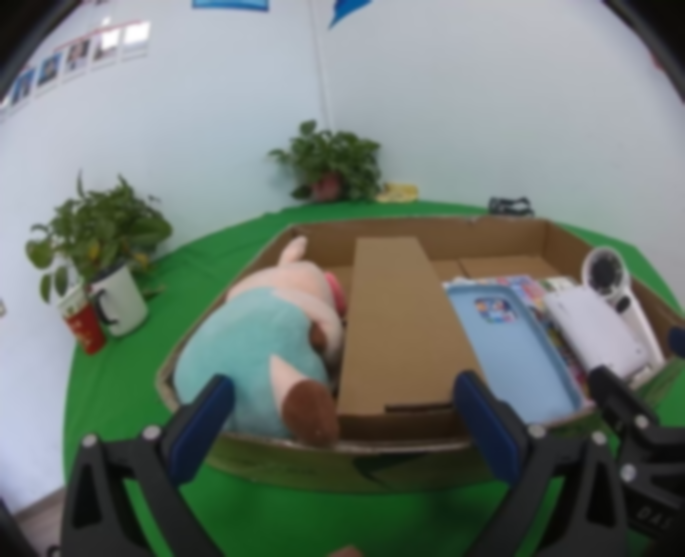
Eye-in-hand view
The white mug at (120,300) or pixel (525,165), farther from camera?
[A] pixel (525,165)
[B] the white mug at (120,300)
A
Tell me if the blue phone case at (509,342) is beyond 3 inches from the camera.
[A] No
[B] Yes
B
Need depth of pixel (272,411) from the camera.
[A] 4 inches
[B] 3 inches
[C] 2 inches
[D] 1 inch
A
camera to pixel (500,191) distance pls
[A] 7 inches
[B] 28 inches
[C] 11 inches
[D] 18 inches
B
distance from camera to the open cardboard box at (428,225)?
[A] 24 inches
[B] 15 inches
B
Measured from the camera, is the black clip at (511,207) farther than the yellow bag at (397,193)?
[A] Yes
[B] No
B
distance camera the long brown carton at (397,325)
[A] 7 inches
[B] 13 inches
A
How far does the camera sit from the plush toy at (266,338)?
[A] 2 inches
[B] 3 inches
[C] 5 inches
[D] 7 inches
C
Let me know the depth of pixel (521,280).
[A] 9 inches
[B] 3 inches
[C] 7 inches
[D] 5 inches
A
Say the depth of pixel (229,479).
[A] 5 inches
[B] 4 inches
A
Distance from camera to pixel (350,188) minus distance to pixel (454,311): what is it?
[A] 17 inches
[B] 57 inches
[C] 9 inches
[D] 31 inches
D
